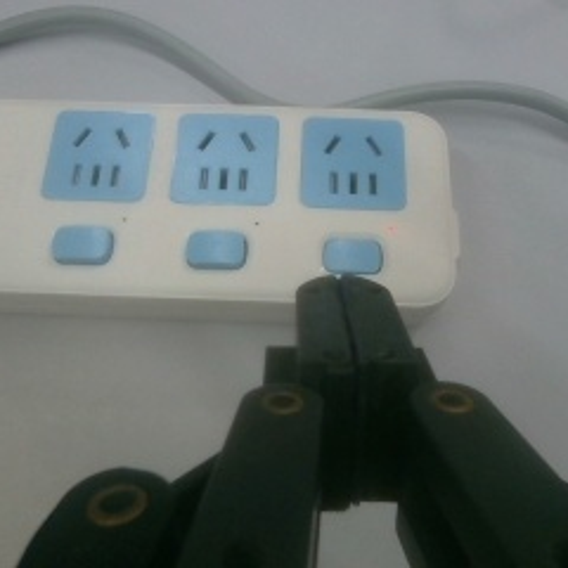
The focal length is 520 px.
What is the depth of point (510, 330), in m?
0.185
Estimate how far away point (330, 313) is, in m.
0.099
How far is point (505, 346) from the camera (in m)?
0.183
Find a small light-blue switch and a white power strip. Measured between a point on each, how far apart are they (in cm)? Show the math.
Small light-blue switch: at (351, 254), depth ≈ 16.2 cm
White power strip: at (195, 214), depth ≈ 16.6 cm
Offset across the image ≈ 5.1 cm
Depth offset = 16.6 - 16.2 = 0.4 cm
Total distance = sqrt(offset across the image^2 + depth offset^2) = sqrt(5.1^2 + 0.4^2) = 5.1 cm
